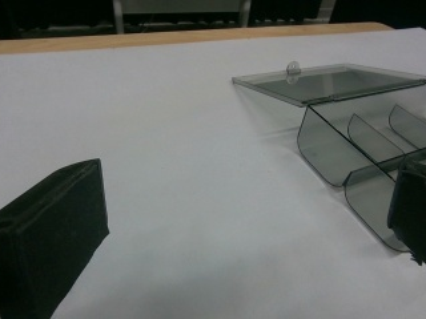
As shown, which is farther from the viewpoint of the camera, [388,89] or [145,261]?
[388,89]

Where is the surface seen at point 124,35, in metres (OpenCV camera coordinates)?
(-0.139, -0.196, 0.458)

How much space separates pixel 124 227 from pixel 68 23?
2151 millimetres

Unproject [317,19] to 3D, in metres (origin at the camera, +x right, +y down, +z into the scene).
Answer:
(0.951, -1.276, 2.592)

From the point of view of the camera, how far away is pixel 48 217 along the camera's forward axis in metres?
0.062

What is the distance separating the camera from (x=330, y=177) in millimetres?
225

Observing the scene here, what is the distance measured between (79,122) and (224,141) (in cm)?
12.9

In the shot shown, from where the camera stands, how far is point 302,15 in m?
2.505

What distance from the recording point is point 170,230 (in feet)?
0.611

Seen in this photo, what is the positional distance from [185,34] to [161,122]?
0.283 meters

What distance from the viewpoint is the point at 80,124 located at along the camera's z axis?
25.7 centimetres

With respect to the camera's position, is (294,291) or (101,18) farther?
(101,18)

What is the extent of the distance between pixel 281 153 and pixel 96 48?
12.26 inches

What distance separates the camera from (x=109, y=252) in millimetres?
172

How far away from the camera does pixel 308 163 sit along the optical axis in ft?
0.804

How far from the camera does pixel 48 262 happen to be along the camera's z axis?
0.064m

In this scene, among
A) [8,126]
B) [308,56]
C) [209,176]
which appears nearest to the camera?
[209,176]
